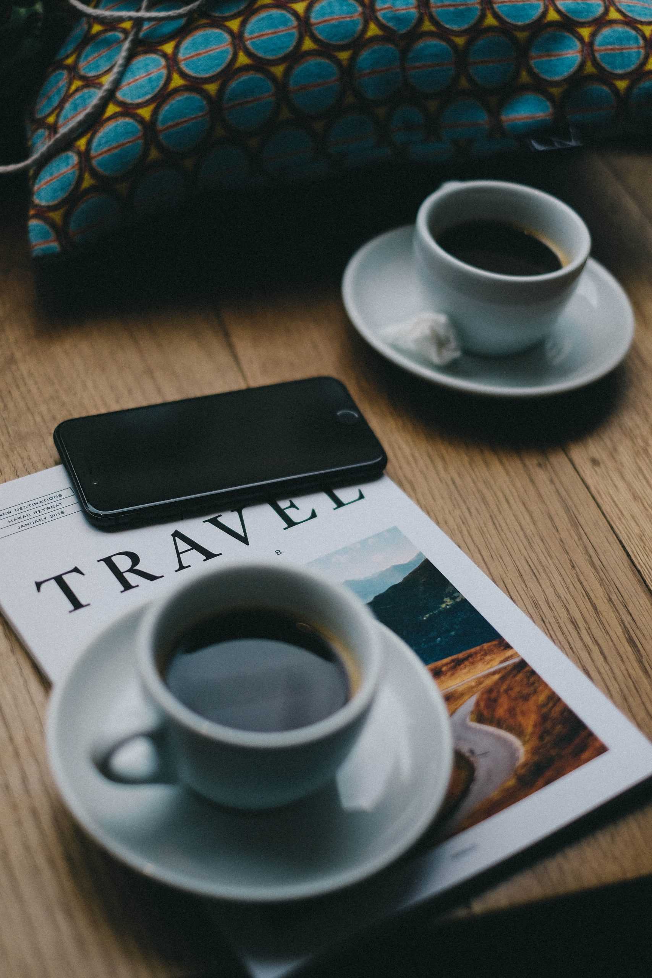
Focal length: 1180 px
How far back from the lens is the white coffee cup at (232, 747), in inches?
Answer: approximately 14.6in
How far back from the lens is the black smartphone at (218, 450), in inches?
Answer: approximately 21.3in
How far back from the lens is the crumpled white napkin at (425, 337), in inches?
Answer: approximately 23.0in
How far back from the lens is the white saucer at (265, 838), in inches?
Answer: approximately 15.8in
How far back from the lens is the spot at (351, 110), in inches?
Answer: approximately 23.8in
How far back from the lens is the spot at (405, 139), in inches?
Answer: approximately 24.5in
